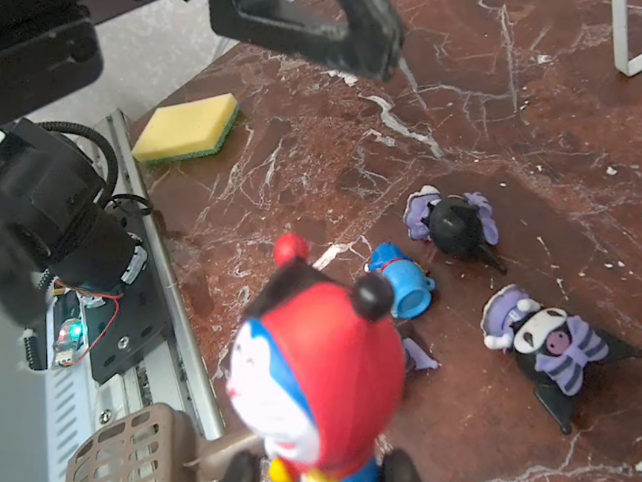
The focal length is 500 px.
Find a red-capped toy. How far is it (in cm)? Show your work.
Location: (319, 360)
Edge pixels: (227, 386), (391, 416)
Size in pixels = √((391 - 227)² + (416 - 386)²) = 167 px
Physical size ≈ 2.5 cm
Distance = focal length × physical size / size in pixels = 500 × 2.5 / 167 = 7.5 cm
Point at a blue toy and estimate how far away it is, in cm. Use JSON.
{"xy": [413, 288], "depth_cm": 30.0}
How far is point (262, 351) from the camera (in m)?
0.075
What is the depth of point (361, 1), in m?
0.112
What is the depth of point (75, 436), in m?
0.372
